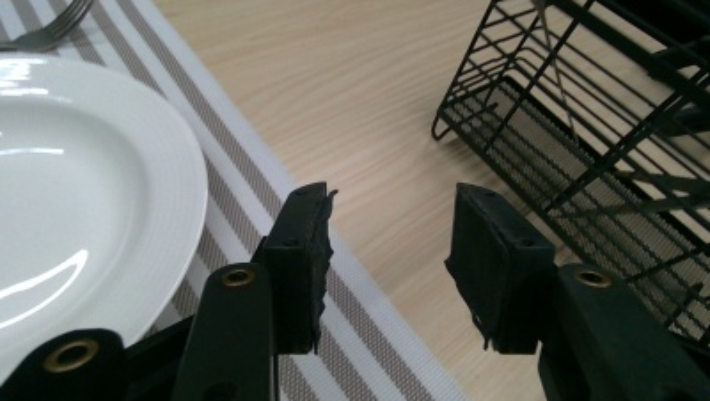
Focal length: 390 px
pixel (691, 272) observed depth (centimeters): 25.9
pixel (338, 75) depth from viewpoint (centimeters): 31.4
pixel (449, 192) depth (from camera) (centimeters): 26.5
